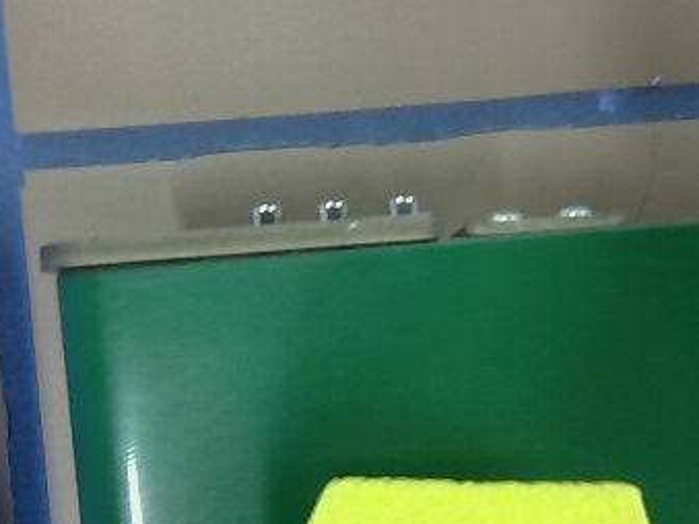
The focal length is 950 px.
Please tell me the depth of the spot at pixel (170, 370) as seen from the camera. about 0.194 metres
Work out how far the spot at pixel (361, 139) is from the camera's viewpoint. about 0.264 metres
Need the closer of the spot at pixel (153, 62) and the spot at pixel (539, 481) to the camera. the spot at pixel (539, 481)
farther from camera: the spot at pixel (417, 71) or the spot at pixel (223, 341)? the spot at pixel (417, 71)
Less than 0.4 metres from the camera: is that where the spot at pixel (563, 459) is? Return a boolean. true
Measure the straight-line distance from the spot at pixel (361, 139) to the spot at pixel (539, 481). about 0.113 metres
